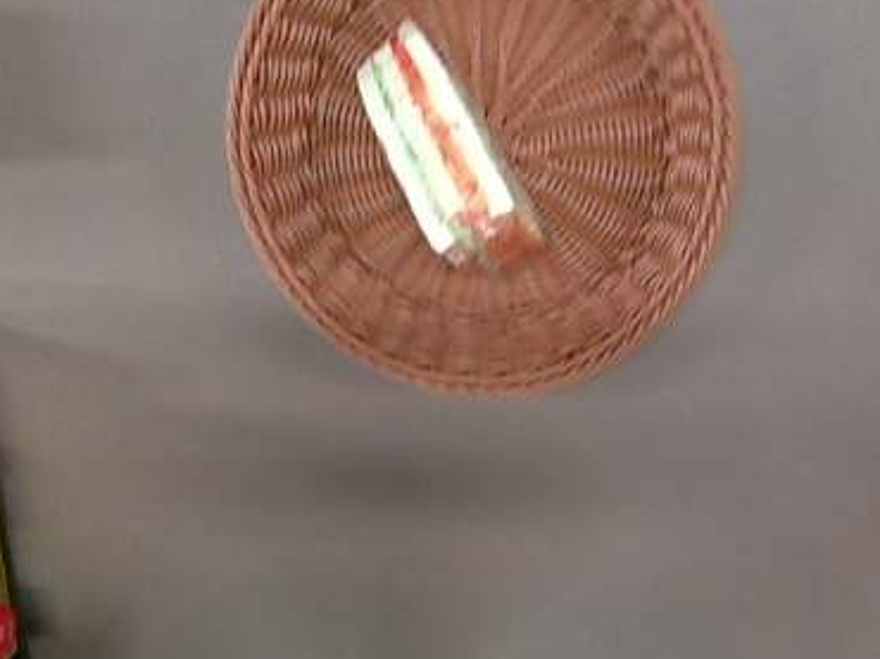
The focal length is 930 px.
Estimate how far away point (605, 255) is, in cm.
59.0
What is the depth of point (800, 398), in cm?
63.3
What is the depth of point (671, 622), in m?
0.697
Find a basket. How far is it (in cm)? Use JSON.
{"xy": [564, 15], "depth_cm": 54.2}
